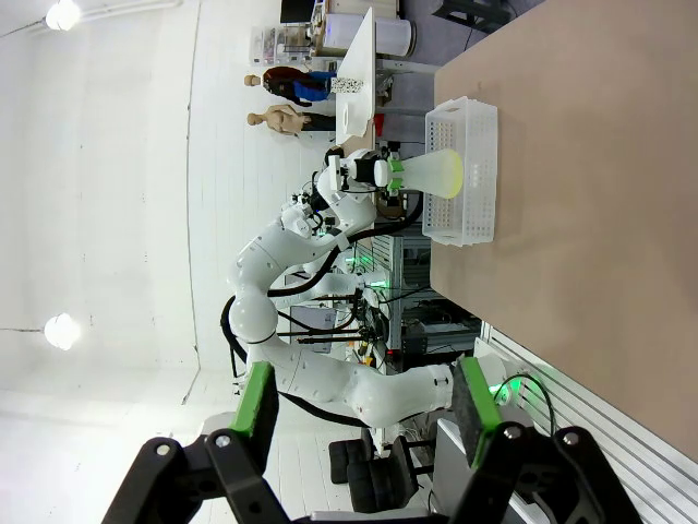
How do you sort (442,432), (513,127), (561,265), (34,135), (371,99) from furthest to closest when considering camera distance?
(34,135)
(371,99)
(442,432)
(513,127)
(561,265)

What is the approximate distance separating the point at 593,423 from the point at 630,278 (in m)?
0.355

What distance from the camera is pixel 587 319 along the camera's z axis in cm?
48.4

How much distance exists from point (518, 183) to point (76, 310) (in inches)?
221.82

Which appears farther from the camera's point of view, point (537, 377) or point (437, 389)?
point (437, 389)

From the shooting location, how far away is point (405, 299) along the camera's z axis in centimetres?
196.4

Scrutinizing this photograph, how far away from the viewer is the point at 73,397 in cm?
379.1

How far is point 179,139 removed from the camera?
449.8 centimetres

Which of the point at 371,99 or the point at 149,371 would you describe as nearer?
the point at 371,99

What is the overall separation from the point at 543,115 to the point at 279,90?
3.896m

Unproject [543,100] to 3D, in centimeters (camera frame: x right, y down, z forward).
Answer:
(31.5, -27.2, 55.3)

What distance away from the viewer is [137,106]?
4308 millimetres

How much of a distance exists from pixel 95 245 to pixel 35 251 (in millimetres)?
1032

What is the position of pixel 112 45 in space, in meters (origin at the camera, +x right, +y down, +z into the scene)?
(-3.224, -3.012, 4.061)

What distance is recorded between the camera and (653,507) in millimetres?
412

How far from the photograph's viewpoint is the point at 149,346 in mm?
4781

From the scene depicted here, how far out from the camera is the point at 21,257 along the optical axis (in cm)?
418.2

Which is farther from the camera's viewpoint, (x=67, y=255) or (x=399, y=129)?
(x=67, y=255)

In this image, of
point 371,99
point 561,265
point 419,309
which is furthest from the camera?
point 419,309

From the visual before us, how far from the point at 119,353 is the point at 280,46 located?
4601 millimetres

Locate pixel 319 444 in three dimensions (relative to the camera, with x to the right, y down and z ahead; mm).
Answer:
(-290, 1623, 3374)

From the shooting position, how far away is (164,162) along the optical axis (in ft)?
14.775

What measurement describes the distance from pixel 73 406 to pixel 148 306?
1673 millimetres
